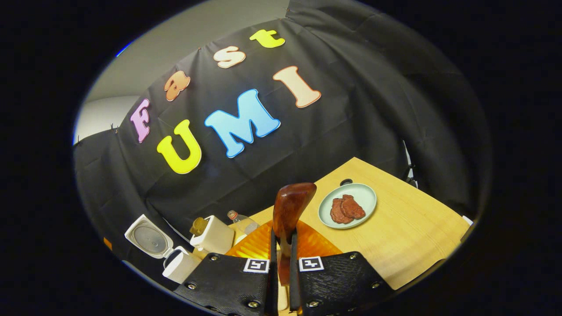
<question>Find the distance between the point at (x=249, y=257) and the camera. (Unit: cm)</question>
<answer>Roughly 7.3 cm</answer>
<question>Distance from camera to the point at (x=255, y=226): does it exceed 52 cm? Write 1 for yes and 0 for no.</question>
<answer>0</answer>
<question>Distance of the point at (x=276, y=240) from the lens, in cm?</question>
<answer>Roughly 10.2 cm</answer>
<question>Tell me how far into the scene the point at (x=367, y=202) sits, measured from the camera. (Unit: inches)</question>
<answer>Roughly 14.0 in</answer>
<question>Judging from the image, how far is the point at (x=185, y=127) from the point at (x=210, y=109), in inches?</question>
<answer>Roughly 7.8 in</answer>
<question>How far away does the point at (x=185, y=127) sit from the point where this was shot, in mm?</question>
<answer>Roughly 674 mm</answer>
